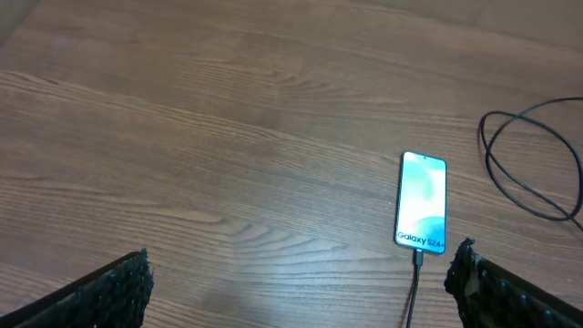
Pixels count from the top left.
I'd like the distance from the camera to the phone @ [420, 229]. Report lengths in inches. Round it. 18
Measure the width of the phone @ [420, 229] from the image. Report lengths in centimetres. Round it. 8
